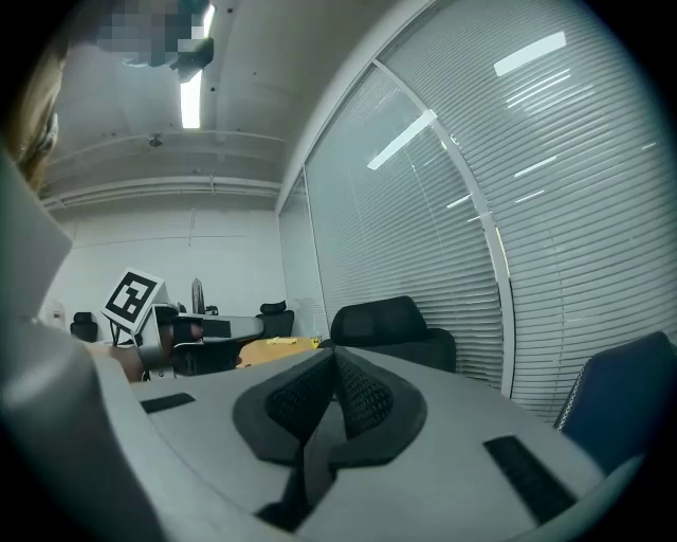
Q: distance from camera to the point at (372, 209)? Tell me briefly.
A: Maybe 0.779 meters.
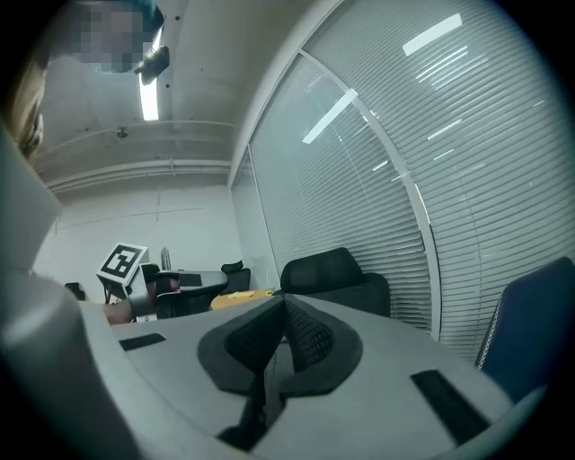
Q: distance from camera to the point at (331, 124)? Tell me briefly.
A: Maybe 0.590 meters.
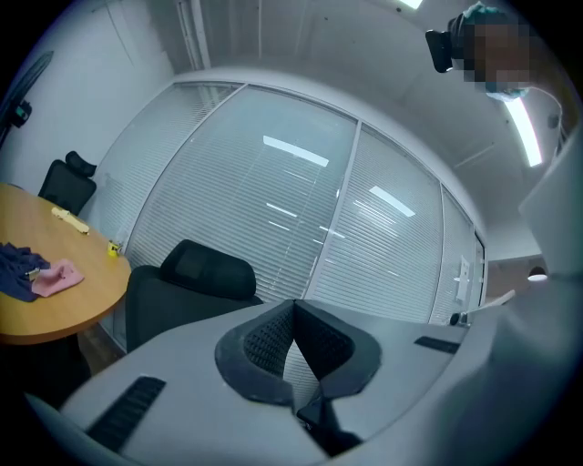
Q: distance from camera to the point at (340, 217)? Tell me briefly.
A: Maybe 0.749 meters.
